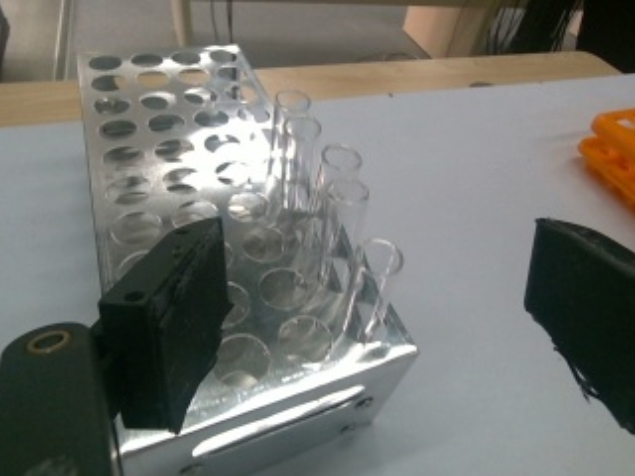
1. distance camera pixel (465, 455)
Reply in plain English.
From the lens, pixel (465, 455) is about 20.4 cm away.
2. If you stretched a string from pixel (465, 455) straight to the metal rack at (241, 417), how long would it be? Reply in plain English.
The 3D distance between pixel (465, 455) and the metal rack at (241, 417) comes to 12.6 cm.
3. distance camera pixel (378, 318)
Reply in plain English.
In camera coordinates, pixel (378, 318) has a depth of 16.3 cm.
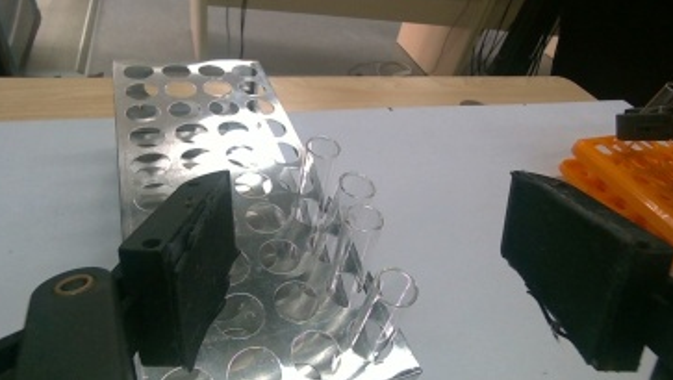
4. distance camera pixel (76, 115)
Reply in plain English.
From the lens, pixel (76, 115) is about 35.9 cm away.
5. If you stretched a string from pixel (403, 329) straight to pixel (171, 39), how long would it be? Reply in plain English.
The 3D distance between pixel (403, 329) and pixel (171, 39) comes to 196.3 cm.
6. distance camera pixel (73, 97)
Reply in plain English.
In camera coordinates, pixel (73, 97) has a depth of 37.8 cm.
